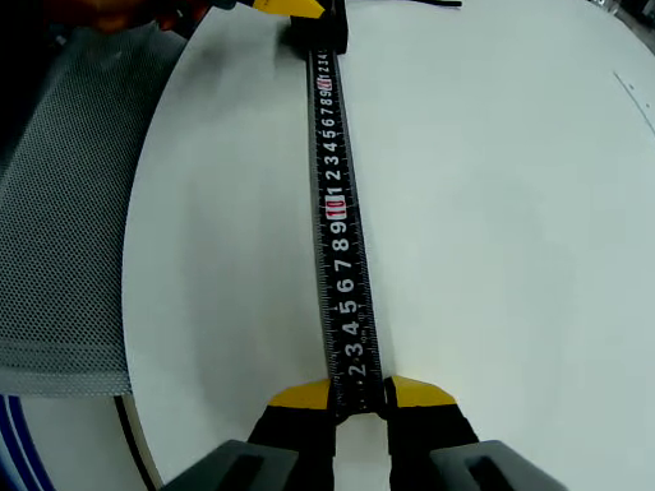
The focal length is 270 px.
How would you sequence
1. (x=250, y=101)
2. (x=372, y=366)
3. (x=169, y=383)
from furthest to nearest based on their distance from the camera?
1. (x=250, y=101)
2. (x=169, y=383)
3. (x=372, y=366)

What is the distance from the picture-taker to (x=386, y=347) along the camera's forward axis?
12.6 centimetres

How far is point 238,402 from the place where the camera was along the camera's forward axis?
0.131 metres

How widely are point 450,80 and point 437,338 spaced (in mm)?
182

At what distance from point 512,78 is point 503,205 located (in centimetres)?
13.2

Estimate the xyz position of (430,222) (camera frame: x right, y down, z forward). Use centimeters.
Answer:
(5.5, -1.3, 13.8)

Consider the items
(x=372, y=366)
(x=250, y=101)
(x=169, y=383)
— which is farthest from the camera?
(x=250, y=101)

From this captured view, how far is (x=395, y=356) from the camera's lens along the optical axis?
12.4 cm

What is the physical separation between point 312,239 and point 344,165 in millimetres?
44

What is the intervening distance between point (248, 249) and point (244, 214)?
2.2 cm

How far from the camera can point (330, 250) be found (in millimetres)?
127

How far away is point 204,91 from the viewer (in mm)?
206

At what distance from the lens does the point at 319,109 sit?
151 millimetres

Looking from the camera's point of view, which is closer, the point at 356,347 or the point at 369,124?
the point at 356,347

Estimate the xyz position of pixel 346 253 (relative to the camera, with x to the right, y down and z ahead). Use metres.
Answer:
(0.009, 0.004, 0.127)

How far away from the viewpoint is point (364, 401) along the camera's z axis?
0.102 m

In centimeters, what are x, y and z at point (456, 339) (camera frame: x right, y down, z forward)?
(6.4, 4.8, 12.0)

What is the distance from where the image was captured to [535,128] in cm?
14.1

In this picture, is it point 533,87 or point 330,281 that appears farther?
point 533,87

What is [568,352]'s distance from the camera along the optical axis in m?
0.102

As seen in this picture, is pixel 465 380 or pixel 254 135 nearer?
pixel 465 380

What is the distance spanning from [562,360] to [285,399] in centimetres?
15.2

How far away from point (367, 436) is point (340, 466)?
2.6 cm
